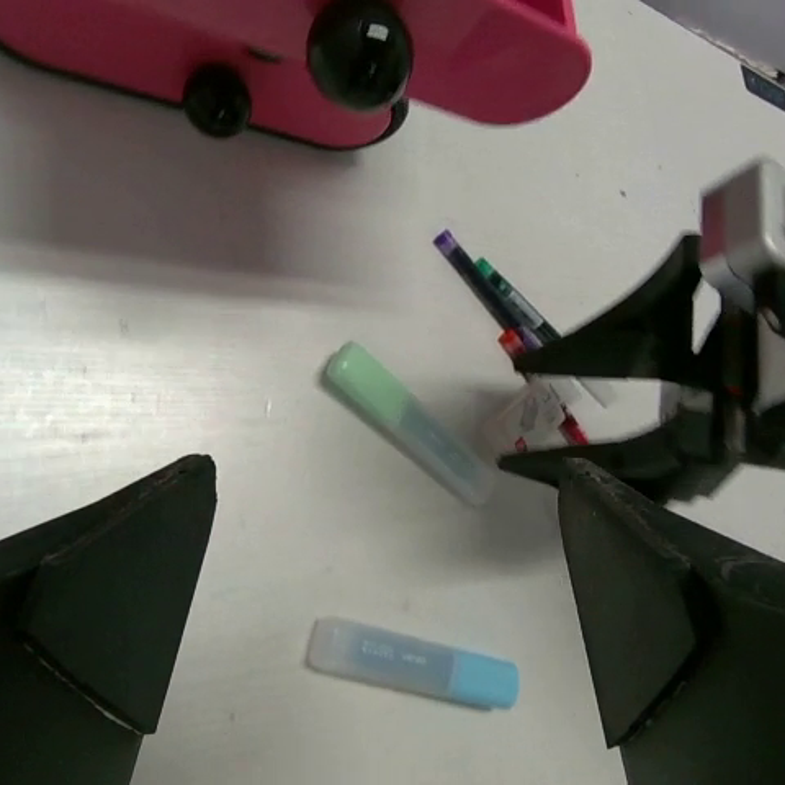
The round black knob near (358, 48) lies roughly 11.5 cm from the fingertips.
